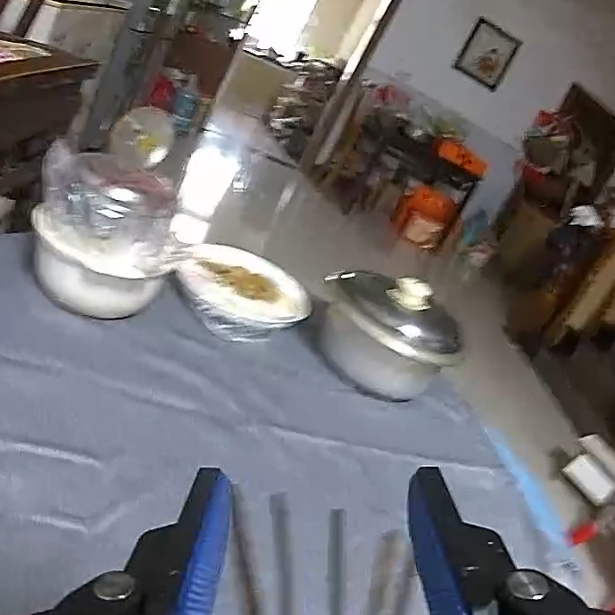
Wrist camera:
Which thirds line could the grey cloth at (5, 440) reach without crossing the centre of the frame: left or right? Return JSON. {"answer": "left"}
To centre the grey cloth at (5, 440) in the next shot, should the wrist yaw right or left? Return JSON. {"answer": "left"}
